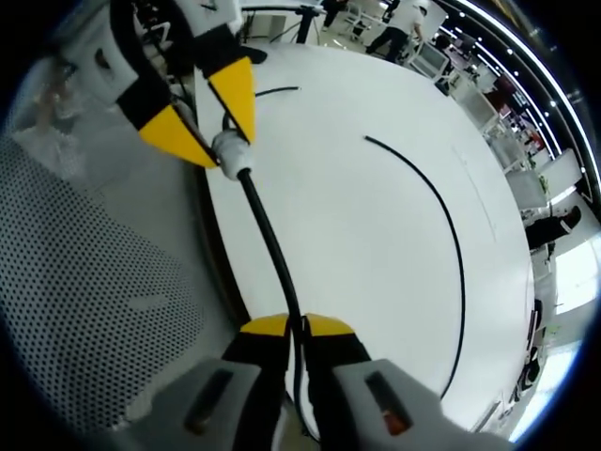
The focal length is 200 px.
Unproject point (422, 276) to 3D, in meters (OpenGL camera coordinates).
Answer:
(0.164, -0.066, -0.224)

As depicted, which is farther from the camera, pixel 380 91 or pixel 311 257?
pixel 380 91

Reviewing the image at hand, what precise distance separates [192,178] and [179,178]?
0.65 inches

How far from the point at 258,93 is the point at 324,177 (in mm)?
189

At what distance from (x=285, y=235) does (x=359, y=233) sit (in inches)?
3.39

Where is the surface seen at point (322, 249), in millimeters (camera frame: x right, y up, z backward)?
(24, -22, -205)

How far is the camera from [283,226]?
8.03 inches

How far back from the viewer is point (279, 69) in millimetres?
311

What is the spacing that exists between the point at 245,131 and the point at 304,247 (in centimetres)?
13.6

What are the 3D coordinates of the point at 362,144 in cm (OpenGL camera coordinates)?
(9.5, 12.9, -27.5)

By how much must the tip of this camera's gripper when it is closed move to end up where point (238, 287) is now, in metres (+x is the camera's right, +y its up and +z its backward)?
(-0.062, 0.006, -0.050)

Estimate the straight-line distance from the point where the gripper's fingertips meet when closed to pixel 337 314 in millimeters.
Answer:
75

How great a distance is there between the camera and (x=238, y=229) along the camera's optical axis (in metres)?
0.19

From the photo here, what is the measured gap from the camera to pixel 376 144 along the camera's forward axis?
0.933 ft

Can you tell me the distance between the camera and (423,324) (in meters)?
0.20

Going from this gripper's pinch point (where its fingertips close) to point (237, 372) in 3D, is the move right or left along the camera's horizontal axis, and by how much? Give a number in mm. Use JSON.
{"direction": "left", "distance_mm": 23}

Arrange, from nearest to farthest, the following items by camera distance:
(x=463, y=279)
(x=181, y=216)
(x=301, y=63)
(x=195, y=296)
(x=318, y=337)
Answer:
1. (x=318, y=337)
2. (x=195, y=296)
3. (x=181, y=216)
4. (x=463, y=279)
5. (x=301, y=63)

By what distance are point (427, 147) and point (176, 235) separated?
18.35 inches

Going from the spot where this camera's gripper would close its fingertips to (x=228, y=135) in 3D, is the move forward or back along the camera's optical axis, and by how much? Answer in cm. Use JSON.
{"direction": "back", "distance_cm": 3.3}

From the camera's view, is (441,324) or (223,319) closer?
(223,319)

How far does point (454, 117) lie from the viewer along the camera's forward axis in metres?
0.50

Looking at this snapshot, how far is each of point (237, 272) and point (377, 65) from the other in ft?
2.42

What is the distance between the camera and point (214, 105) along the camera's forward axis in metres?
0.24

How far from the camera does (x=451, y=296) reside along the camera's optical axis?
0.23 m

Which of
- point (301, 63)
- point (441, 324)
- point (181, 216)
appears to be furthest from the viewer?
point (301, 63)

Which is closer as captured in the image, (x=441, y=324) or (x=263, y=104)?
(x=441, y=324)

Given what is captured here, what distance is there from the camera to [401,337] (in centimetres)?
19.1
